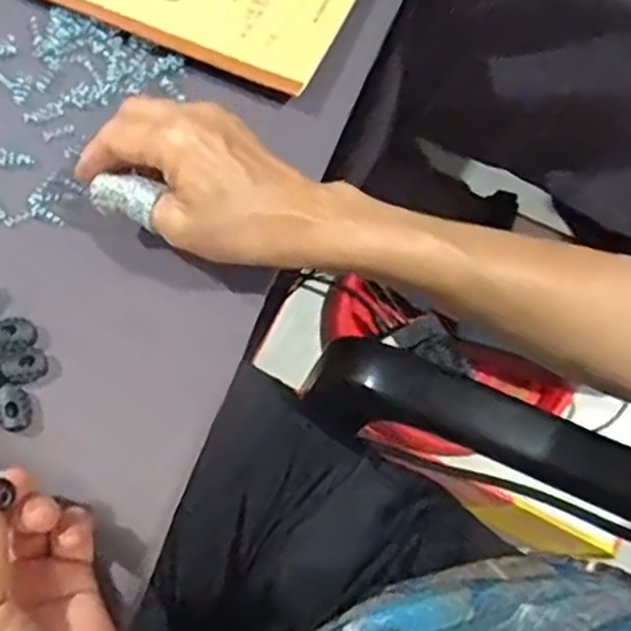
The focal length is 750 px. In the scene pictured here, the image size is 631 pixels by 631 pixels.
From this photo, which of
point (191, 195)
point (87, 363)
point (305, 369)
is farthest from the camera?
point (305, 369)

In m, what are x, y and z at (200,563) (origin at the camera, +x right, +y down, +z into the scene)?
(-0.068, 0.144, 0.441)

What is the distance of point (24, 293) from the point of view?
0.38 metres

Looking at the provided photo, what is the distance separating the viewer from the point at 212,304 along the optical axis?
1.295 feet

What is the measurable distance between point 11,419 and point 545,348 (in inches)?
10.23

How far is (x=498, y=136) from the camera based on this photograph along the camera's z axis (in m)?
0.66

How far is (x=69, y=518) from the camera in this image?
316 mm

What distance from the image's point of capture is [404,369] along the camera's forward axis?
0.43 m

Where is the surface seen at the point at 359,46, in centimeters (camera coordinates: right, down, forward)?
(2.6, -16.5, 46.1)

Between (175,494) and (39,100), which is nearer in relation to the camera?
(175,494)

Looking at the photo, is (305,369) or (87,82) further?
(305,369)

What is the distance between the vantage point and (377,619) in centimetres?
35.5

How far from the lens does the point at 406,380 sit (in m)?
0.43

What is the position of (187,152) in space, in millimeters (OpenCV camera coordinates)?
(-57, -73, 329)

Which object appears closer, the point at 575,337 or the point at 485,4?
the point at 575,337

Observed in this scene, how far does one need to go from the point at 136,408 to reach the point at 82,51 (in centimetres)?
22.1

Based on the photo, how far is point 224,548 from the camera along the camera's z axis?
0.45m

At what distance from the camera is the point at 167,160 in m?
0.34

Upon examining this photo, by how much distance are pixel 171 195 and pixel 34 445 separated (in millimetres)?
138

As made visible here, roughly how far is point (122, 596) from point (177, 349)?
12.1cm

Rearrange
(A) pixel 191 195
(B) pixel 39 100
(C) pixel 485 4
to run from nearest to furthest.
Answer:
(A) pixel 191 195
(B) pixel 39 100
(C) pixel 485 4

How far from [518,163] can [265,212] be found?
0.40m

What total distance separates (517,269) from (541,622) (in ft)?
0.50
